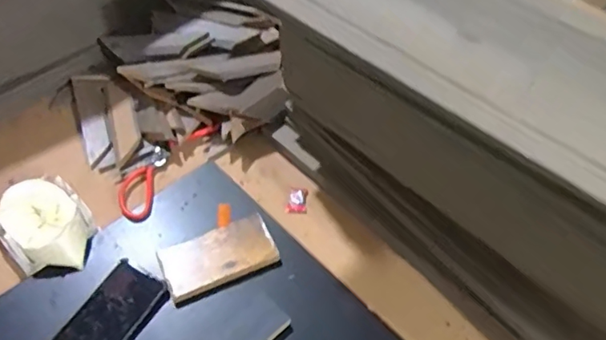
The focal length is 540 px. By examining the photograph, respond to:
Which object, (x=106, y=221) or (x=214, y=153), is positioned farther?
(x=214, y=153)

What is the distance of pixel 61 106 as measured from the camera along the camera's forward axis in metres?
0.897

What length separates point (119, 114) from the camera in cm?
85.3

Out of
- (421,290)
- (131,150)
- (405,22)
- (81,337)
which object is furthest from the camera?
(131,150)

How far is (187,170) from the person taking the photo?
0.841 m

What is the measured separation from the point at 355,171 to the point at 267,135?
0.159m

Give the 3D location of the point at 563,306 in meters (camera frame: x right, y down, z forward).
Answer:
(0.299, 0.157, 0.614)

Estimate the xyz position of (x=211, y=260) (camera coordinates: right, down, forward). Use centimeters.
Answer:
(-12.3, 12.0, 71.4)

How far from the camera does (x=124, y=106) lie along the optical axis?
0.863 metres

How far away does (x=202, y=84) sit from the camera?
2.756 ft

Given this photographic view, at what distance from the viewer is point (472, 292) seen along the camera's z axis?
698 millimetres

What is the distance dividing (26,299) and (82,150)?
0.776ft

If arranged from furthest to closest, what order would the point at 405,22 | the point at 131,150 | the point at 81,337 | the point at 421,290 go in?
the point at 131,150, the point at 421,290, the point at 81,337, the point at 405,22

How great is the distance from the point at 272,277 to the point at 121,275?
19.8 cm

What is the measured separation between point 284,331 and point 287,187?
21.9cm

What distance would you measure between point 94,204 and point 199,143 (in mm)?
181

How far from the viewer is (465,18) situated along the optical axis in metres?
0.559

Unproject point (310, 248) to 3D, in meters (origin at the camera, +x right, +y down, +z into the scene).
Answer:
(0.011, 0.110, 0.756)

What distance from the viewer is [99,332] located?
0.659 m

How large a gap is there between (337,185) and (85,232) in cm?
36.1

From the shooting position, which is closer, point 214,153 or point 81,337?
point 81,337

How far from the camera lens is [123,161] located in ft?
2.681

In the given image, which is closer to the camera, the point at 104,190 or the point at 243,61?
the point at 104,190
